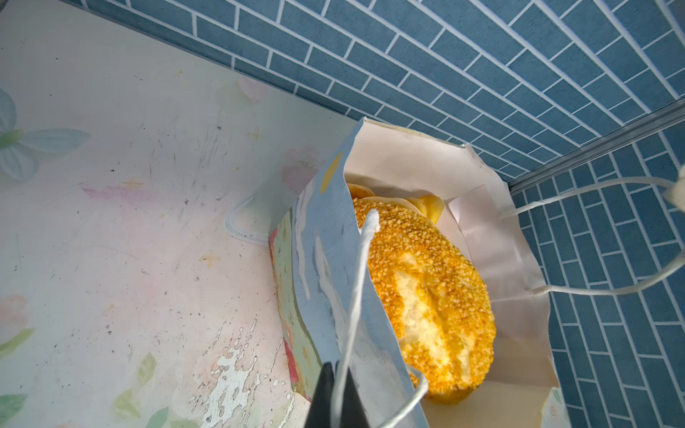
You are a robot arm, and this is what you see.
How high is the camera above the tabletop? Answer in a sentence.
The lens's height over the tabletop is 369 mm.
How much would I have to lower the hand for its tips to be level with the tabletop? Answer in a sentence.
The tool tip's height over the tabletop is 272 mm.
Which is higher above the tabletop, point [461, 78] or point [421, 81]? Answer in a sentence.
Of point [461, 78] and point [421, 81], point [461, 78] is higher.
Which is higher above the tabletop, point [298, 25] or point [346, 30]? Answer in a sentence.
Of point [298, 25] and point [346, 30], point [346, 30] is higher.
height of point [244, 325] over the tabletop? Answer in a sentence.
Relative to the tabletop, the height of point [244, 325] is 0 mm.
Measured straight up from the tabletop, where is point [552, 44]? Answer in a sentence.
Measured up from the tabletop, point [552, 44] is at 264 mm.
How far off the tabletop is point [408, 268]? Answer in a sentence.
Measured up from the tabletop, point [408, 268] is at 246 mm.
